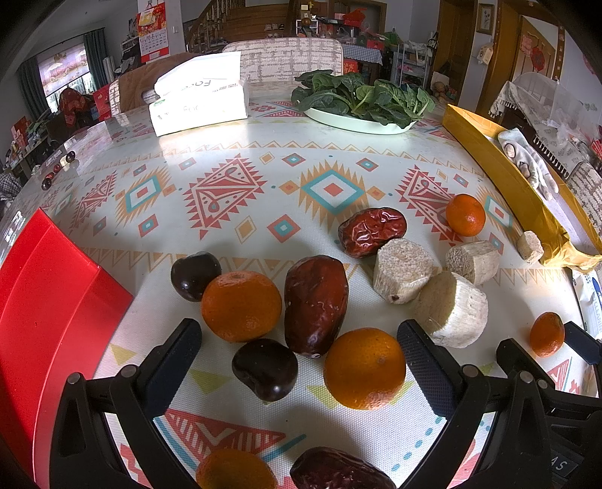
[INFO] the dark chestnut located at (264, 369) camera range (cm): 8.1
[INFO] camera-to-mandarin located at (364, 368) distance (cm): 7.6
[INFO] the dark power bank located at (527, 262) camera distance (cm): Can't see any dark power bank
[INFO] depth of point (167, 242) (cm): 14.8
